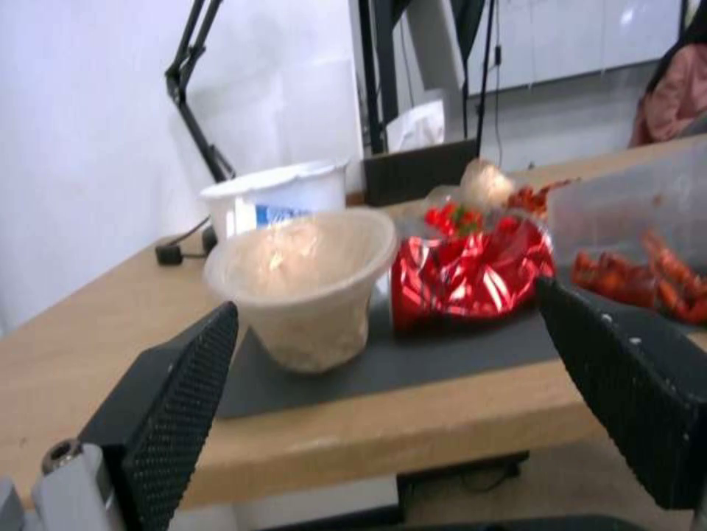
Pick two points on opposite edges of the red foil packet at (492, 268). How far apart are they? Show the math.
Real size ≈ 12.1 cm
Edge pixels: (391, 292), (551, 255)
Size in pixels = √((551 − 391)² + (292 − 255)²) = 164 px
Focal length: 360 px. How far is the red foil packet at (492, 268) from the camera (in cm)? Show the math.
Distance from the camera = focal length × real size / size in pixels = 360 × 12.1 / 164 = 26.6 cm
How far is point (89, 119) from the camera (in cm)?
76.2
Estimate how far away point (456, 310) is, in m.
0.259
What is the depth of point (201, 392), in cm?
9.2
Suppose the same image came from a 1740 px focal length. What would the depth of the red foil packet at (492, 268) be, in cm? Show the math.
Distance from the camera = focal length × real size / size in pixels = 1740 × 12.1 / 164 = 128.4 cm
